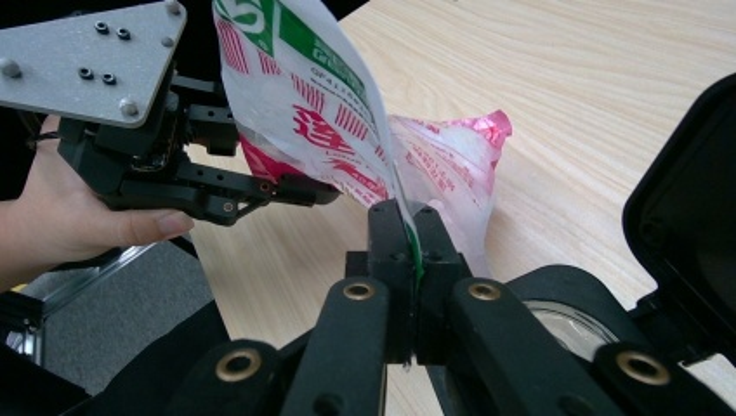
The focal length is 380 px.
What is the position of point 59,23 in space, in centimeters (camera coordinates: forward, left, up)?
(12.9, 10.6, 6.4)

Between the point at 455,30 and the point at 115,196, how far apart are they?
0.352 meters

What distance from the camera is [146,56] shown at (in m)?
0.138

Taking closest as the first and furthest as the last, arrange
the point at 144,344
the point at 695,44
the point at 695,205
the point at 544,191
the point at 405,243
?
the point at 405,243, the point at 695,205, the point at 544,191, the point at 695,44, the point at 144,344

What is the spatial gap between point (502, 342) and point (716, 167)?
0.287 ft

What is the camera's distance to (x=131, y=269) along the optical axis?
1.244m

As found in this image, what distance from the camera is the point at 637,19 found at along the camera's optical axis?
1.056 feet

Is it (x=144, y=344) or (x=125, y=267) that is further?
(x=125, y=267)

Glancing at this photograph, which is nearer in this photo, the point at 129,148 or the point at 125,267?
the point at 129,148

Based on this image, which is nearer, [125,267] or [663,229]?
[663,229]

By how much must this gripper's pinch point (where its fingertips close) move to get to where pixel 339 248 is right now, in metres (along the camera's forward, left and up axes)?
(0.172, 0.030, -0.024)

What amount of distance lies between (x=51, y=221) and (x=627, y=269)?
1.037 ft

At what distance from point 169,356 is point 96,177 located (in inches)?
10.52

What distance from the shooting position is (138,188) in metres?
0.177

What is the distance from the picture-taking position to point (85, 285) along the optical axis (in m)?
1.254

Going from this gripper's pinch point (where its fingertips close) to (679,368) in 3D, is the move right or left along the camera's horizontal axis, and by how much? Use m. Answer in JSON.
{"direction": "right", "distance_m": 0.037}

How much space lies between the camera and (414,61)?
0.385 m

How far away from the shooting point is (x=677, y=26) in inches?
11.99

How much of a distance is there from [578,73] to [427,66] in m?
0.135

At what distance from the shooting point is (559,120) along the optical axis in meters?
0.288

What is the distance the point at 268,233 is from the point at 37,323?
1.404m

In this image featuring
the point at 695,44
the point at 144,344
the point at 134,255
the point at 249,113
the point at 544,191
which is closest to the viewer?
the point at 249,113

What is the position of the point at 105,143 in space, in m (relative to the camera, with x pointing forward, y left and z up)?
(0.157, 0.110, 0.027)

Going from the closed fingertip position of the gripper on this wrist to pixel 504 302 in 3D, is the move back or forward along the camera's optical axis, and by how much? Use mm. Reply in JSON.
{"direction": "back", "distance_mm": 44}

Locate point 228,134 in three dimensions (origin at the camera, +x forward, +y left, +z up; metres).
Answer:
(0.216, 0.080, 0.042)

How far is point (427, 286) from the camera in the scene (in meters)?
0.079

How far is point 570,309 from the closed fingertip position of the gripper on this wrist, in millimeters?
78
